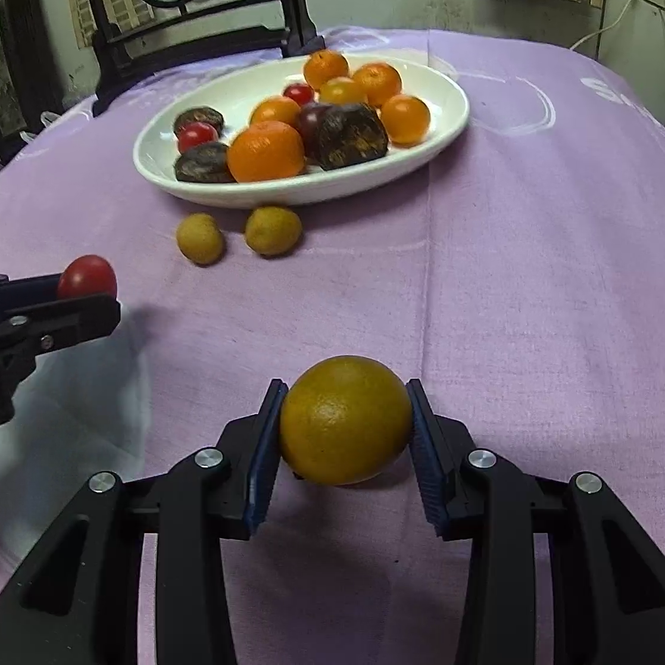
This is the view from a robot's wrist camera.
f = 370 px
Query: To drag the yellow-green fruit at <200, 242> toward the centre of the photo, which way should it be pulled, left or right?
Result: right
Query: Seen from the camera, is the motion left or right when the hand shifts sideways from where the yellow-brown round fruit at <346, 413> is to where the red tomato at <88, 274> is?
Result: left
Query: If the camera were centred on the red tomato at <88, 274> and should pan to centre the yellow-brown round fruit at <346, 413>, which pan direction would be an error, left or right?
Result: left
